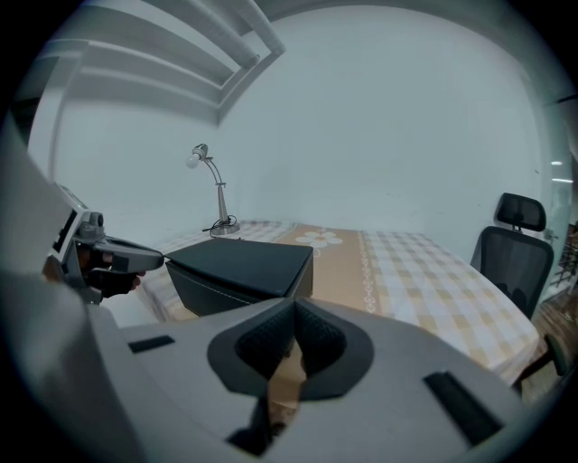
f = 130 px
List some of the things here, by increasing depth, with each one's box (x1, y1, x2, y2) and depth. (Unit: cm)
1. black leather box: [166, 239, 313, 316]; 12.7 cm
2. silver desk lamp: [186, 144, 240, 236]; 64.7 cm

